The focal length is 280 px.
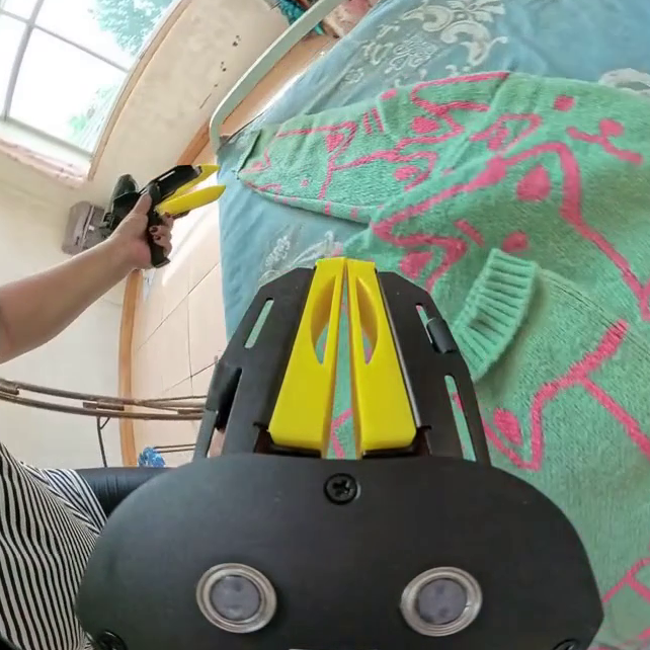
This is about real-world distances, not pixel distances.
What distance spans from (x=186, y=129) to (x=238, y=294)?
2699mm

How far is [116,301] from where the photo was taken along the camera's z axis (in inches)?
112.97

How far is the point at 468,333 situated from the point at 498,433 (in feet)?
0.240

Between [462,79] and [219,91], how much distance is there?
258.9 cm

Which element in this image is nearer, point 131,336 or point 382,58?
point 382,58

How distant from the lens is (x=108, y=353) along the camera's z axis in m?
2.604

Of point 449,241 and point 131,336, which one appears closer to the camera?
point 449,241

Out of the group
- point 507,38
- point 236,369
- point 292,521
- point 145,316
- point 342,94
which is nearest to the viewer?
point 292,521

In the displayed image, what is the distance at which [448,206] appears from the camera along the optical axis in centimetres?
19.6

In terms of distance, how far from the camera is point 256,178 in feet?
1.449

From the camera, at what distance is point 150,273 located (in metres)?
2.642

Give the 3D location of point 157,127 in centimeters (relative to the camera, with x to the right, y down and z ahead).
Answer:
(-163.4, -175.4, 196.3)

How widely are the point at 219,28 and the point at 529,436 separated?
2.695 meters

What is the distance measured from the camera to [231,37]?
1.373m

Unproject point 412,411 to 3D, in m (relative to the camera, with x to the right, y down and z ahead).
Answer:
(0.021, 0.022, 0.068)

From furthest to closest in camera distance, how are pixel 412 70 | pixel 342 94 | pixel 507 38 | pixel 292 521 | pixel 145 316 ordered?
pixel 145 316 → pixel 342 94 → pixel 412 70 → pixel 507 38 → pixel 292 521

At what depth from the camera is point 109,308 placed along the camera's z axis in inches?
109.43

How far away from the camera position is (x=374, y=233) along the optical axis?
9.84 inches

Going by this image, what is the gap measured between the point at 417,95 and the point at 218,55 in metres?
2.423

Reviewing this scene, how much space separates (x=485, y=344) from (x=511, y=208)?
0.322 ft

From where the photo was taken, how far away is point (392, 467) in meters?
0.053

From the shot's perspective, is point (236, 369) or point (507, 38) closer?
point (236, 369)

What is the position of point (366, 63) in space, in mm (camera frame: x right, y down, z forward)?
(59, -396, 309)
